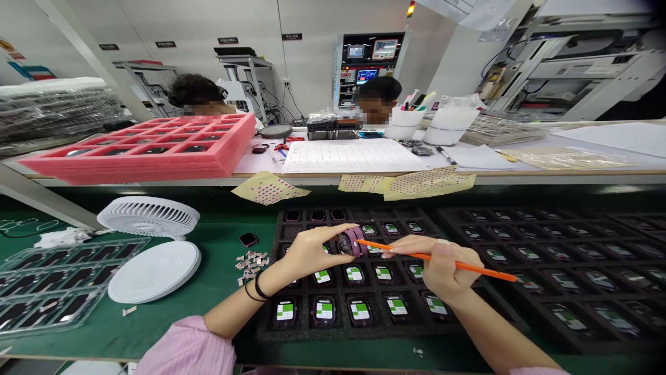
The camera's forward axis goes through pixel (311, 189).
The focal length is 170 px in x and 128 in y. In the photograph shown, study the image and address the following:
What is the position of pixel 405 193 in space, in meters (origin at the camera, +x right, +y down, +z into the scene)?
(0.224, 0.014, 0.396)

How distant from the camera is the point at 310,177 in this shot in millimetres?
352

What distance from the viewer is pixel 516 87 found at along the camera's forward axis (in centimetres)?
93.2

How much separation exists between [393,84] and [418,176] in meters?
0.742

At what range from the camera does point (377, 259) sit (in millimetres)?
375

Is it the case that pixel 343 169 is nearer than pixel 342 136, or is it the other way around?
pixel 343 169

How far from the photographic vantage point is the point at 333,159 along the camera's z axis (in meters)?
0.386

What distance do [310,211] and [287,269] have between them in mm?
292

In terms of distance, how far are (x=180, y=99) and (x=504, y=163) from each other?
1285 mm

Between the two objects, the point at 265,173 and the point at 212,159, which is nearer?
the point at 212,159

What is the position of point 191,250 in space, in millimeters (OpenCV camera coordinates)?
(-300, 204, 413)

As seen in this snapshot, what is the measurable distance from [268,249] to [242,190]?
0.218 m

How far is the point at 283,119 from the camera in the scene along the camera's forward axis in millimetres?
2849

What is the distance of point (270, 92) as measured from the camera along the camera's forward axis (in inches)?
105.30

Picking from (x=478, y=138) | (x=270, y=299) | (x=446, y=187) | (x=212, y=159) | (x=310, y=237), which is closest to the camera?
(x=310, y=237)

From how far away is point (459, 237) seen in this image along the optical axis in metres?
0.429

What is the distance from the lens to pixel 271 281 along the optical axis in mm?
234

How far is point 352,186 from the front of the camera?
0.381 m

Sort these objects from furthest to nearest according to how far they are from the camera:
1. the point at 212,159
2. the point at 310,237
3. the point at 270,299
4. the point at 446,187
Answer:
the point at 446,187 → the point at 270,299 → the point at 212,159 → the point at 310,237

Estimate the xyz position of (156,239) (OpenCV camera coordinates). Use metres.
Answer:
(-0.462, 0.201, 0.491)

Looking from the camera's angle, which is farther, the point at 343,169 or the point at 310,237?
the point at 343,169

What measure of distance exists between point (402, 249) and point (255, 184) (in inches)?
12.64

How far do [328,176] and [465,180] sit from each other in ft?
0.967
